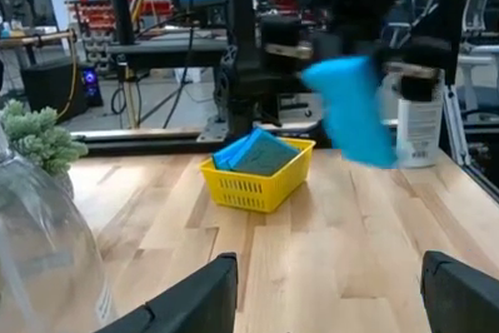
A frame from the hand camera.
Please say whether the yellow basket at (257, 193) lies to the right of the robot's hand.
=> nope
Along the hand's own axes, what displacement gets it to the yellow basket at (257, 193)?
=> 6.1 centimetres left, 11.9 centimetres down, 40.0 centimetres forward
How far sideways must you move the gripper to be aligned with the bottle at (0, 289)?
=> 13.2 centimetres left
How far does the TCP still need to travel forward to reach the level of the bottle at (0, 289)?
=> 4.5 centimetres
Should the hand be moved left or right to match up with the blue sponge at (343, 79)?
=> right
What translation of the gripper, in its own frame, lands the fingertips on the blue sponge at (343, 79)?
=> 2.9 centimetres right, 3.3 centimetres up, 25.5 centimetres forward
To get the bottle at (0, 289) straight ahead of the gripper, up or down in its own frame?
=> down
